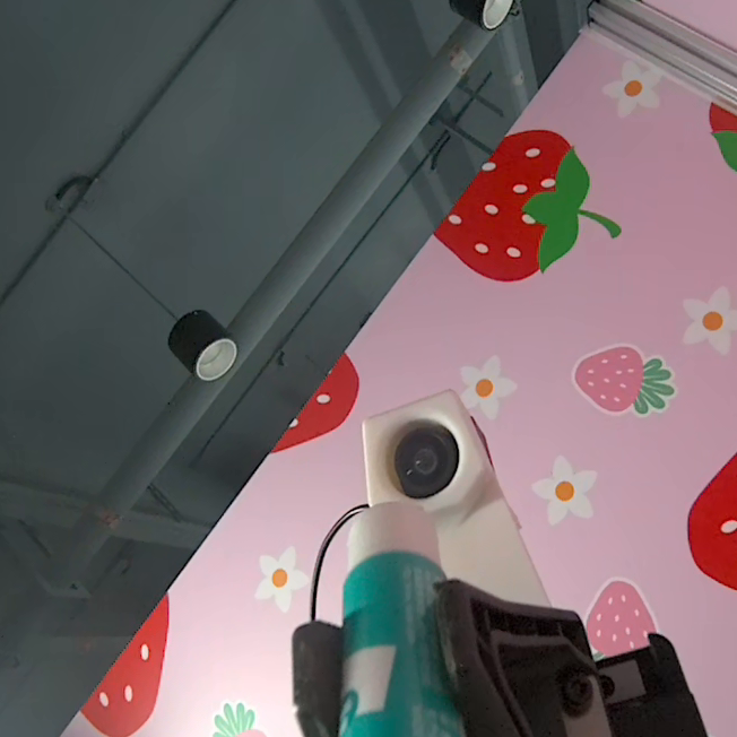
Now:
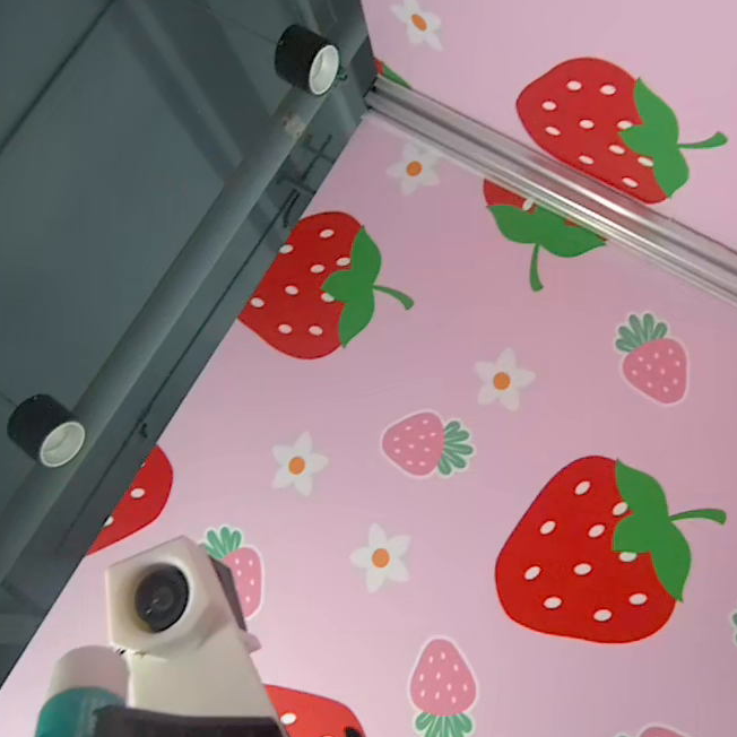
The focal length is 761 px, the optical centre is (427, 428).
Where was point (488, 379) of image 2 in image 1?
[697, 318]
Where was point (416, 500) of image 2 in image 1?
[607, 436]
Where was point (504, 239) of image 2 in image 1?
[728, 168]
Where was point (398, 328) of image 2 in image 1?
[601, 256]
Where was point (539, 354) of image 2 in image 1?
out of view
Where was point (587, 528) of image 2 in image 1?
out of view
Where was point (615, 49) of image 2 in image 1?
out of view
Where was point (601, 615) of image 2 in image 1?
out of view
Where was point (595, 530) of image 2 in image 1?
out of view
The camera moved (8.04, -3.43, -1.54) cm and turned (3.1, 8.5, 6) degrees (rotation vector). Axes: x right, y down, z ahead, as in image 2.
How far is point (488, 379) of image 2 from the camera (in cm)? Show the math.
In image 1: (697, 318)
Lens distortion: small, but non-square pixels can throw off triangulation
Estimated depth ≈ 81.7 cm
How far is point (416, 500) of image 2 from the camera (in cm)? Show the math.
In image 1: (607, 436)
Lens distortion: small
With the camera's turn undone = (607, 436) rotated by (-3.1, -8.5, -6) degrees = (493, 464)
Disparity in x = 493 − 416 = 77 px
Pixels from centre = 493 − 427 = 66 px
Depth = (focal length × move right − pixels from centre × move ahead) ÷ disparity = (761 × 8.04 − 66 × (-1.54)) ÷ 77 = (6118.44 − (-101.64)) ÷ 77 = 6220.08 ÷ 77 = 80.8 cm
